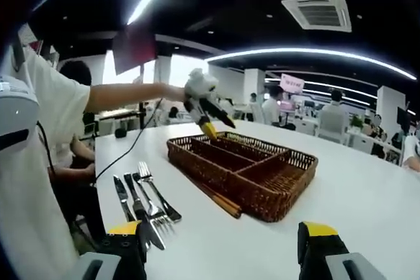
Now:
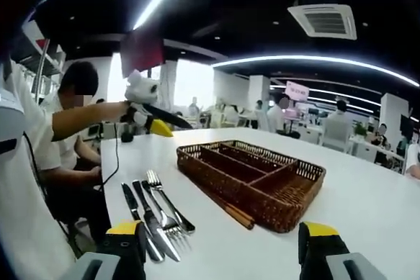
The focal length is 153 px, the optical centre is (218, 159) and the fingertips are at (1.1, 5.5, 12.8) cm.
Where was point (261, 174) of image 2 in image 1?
[249, 163]
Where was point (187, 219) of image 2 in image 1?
[174, 209]
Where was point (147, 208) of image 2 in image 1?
[136, 199]
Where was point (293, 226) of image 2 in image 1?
[282, 215]
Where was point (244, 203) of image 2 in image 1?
[234, 193]
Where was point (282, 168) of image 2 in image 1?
[271, 157]
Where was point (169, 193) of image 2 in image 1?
[158, 184]
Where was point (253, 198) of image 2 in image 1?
[242, 187]
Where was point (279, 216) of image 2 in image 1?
[267, 204]
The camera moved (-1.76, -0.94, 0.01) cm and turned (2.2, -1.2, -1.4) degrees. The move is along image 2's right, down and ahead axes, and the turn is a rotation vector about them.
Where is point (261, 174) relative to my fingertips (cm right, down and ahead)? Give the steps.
Same point in image 1: (249, 163)
Lens distortion: small
Without the rotation = (249, 163) rotated by (-2.2, 1.2, 1.4) degrees = (252, 170)
Disparity in x = 252 - 261 = -9 px, too small to triangulate
Depth ≈ 31.7 cm
Right of the camera ≈ 9.0 cm
Down from the camera ≈ 3.3 cm
Offset = (right, down, depth) - fingertips = (9.0, 3.3, 31.7) - (1.1, 5.5, 12.8) = (7.9, -2.2, 18.9) cm
Between the fingers? no
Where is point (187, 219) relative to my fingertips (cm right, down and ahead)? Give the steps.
Same point in image 1: (174, 209)
Lens distortion: too large to triangulate
Depth ≈ 22.6 cm
Right of the camera ≈ -5.0 cm
Down from the camera ≈ 9.7 cm
Offset = (right, down, depth) - fingertips = (-5.0, 9.7, 22.6) - (1.1, 5.5, 12.8) = (-6.1, 4.2, 9.8) cm
Between the fingers? no
